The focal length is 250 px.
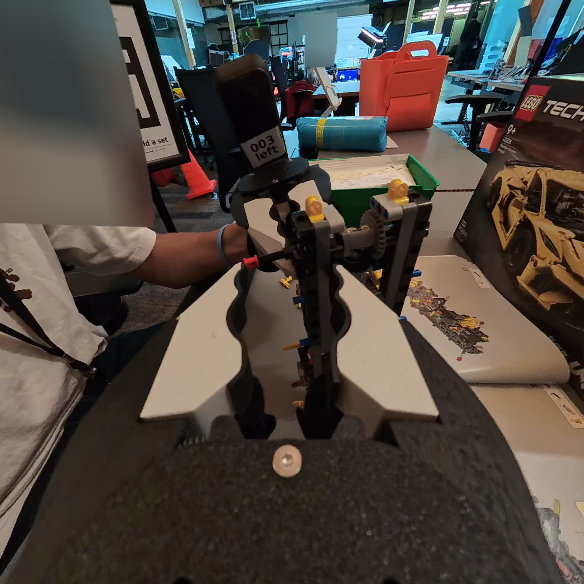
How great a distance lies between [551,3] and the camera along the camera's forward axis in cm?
333.6

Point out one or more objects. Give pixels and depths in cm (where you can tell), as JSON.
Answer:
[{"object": "red bush", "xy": [250, 262]}, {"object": "Lego box", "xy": [537, 205], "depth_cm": 33.5}]

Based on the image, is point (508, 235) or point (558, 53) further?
point (558, 53)

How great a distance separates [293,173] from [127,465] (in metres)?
0.23

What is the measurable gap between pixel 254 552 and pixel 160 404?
0.131 feet

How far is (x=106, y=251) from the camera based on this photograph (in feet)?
1.28

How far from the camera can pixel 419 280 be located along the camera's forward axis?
0.44 m

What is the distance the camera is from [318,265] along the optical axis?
0.14 meters

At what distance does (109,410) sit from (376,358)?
75 mm

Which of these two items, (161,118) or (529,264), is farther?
(161,118)

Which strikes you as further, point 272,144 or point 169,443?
point 272,144

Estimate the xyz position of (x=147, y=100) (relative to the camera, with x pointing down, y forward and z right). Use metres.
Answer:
(-0.439, 0.561, -0.331)

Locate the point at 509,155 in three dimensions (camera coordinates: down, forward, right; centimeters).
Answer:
(-21.3, 38.4, 34.0)

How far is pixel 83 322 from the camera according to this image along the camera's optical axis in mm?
385

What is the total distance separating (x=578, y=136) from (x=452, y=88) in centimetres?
513.0

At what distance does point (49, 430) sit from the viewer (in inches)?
12.28

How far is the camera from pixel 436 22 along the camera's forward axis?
458.8cm

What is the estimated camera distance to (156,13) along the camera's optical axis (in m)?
4.68
